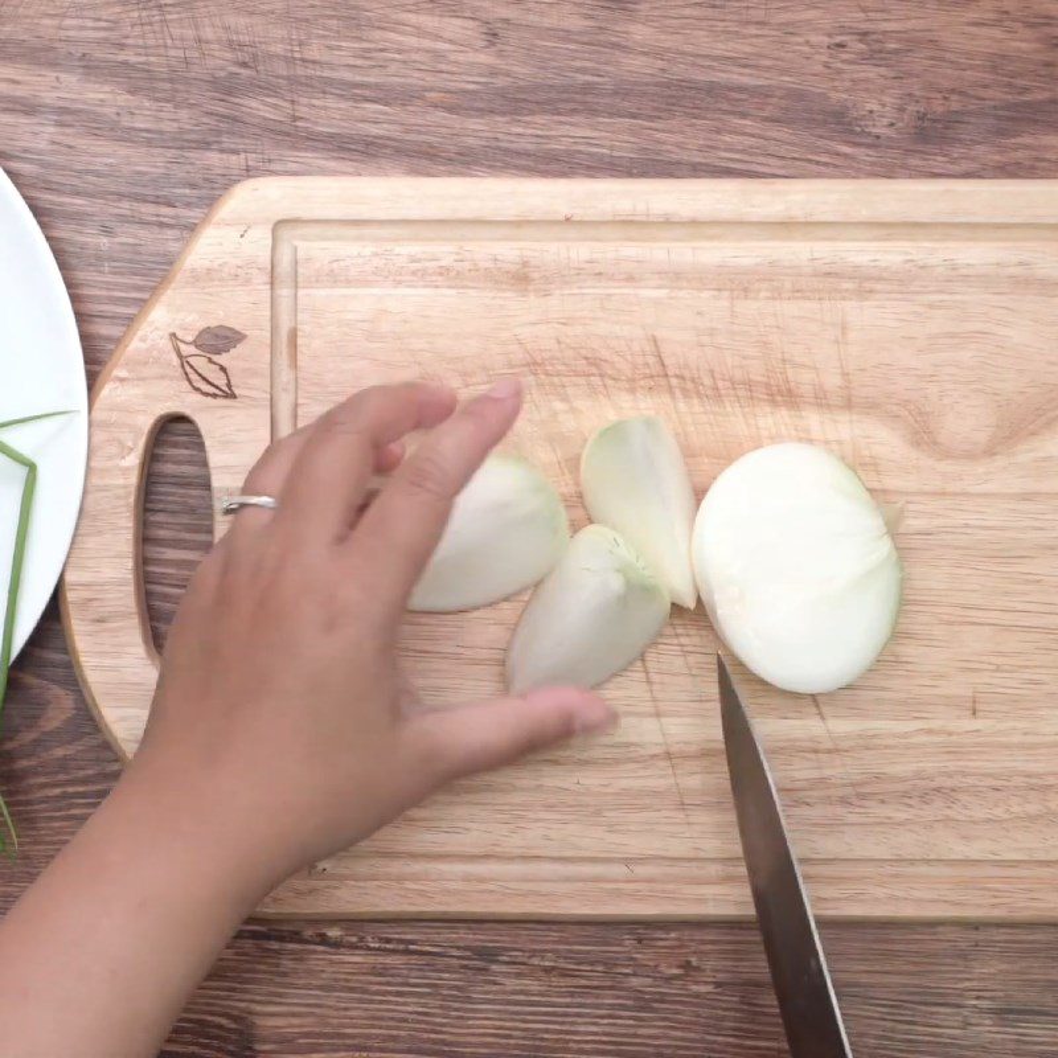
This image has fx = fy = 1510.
Prompt: Tell me how wide the onion wedge at pixel (644, 497) is.
(A) 3.5 centimeters
(B) 1.6 centimeters
Response: (A)

Prompt: Tell me how wide the white onion at pixel (796, 568) is.
(A) 4.0 centimeters
(B) 6.5 centimeters
(C) 10.6 centimeters
(D) 17.3 centimeters
Response: (B)

Prompt: Along its longest axis, how long is the onion wedge at pixel (644, 497)?
(A) 6.7 centimeters
(B) 1.5 centimeters
(C) 14.3 centimeters
(D) 3.2 centimeters
Response: (A)

